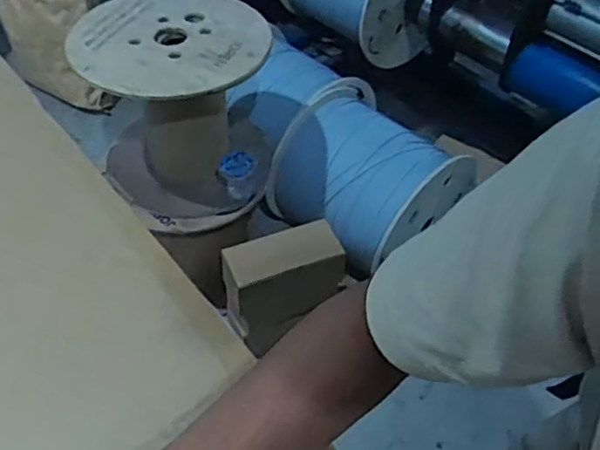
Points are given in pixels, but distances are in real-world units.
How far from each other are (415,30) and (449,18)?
86 mm

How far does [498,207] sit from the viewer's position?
0.333m

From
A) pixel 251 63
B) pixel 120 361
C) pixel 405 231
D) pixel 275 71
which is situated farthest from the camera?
pixel 275 71

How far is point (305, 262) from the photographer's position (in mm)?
1130

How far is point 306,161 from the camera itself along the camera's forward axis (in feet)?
4.634

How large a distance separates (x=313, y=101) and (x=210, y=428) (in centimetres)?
107.2

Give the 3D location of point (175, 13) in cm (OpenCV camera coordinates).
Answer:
(-22.1, -37.6, 111.1)

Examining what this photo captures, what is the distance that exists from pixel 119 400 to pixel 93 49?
712 mm

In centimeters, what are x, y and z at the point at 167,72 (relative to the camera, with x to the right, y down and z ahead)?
(-21.1, -24.1, 98.9)

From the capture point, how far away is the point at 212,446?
34.8 centimetres

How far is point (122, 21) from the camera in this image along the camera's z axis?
3.571 ft

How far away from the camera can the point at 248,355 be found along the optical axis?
0.485 m

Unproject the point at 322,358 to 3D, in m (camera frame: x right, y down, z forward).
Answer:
(0.014, 0.084, 0.390)

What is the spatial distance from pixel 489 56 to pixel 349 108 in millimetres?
336

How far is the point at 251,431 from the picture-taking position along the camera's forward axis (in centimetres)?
35.5

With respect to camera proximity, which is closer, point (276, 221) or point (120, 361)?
point (120, 361)

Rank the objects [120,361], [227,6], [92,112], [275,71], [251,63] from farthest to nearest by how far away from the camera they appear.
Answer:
1. [92,112]
2. [275,71]
3. [227,6]
4. [251,63]
5. [120,361]

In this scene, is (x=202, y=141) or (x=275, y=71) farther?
(x=275, y=71)

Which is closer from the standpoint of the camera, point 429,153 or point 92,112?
point 429,153

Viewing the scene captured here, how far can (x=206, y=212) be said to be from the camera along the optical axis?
1.166m

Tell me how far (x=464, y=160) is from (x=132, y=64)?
0.675m

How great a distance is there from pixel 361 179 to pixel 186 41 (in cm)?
43.7

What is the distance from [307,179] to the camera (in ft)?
4.727
